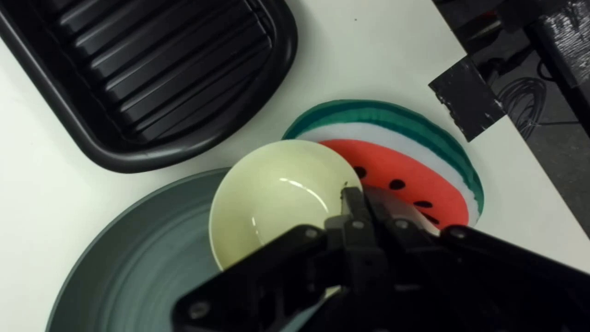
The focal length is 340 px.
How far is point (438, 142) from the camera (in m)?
0.190
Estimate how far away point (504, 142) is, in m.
0.236
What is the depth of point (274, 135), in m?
0.234
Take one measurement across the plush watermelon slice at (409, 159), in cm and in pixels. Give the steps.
Real span ~ 11.6 cm
Edges: (317, 106), (483, 202)
Span in pixels = sqrt((483 - 317)**2 + (202 - 106)**2) = 192 px
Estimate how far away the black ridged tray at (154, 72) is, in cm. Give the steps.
Real span ~ 14.7 cm
Edges: (36, 86), (278, 86)
Span in pixels = 278 - 36 = 242 px
Distance from the camera = focal length * real span / span in pixels = 340 * 14.7 / 242 = 20.7 cm
